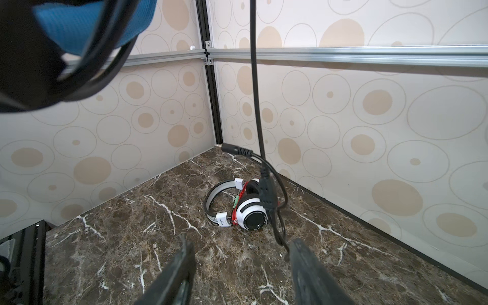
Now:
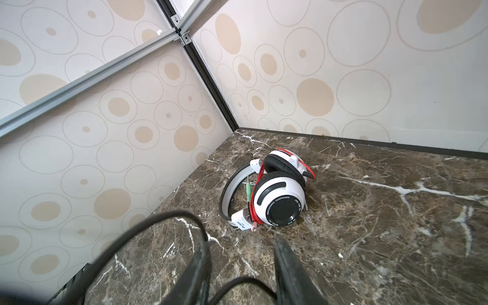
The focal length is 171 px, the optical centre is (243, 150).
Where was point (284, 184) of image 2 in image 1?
[260, 203]
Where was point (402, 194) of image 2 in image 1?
[320, 230]
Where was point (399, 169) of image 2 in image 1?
[322, 215]
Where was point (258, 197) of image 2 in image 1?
[242, 207]
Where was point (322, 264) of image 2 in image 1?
[269, 258]
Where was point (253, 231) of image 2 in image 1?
[228, 229]
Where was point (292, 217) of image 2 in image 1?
[258, 226]
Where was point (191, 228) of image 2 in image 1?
[172, 214]
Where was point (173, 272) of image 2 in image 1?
[154, 245]
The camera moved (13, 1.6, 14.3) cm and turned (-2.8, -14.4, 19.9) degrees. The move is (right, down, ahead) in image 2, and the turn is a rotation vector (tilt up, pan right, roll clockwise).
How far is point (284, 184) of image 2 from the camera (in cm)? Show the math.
Same point in image 1: (260, 203)
Lens distortion: small
Corrected for the turn = (260, 203) rotated by (2.8, 14.4, -19.9) degrees = (321, 180)
Shift in x = 321 - 284 = 37 px
Pixels from centre = 321 - 243 = 78 px
Depth = (focal length × move right - pixels from centre × move ahead) / shift = (171 × 13 - 78 × 14.3) / 37 = (2223 - 1115.4) / 37 = 1107.6 / 37 = 29.9 cm
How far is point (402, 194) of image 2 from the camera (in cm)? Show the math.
Same point in image 1: (320, 230)
Lens distortion: small
Corrected for the turn = (320, 230) rotated by (2.8, 14.4, -19.9) degrees = (404, 190)
Shift in y = 190 - 194 = -4 px, too small to triangulate
Depth by eye ≈ 28.3 cm
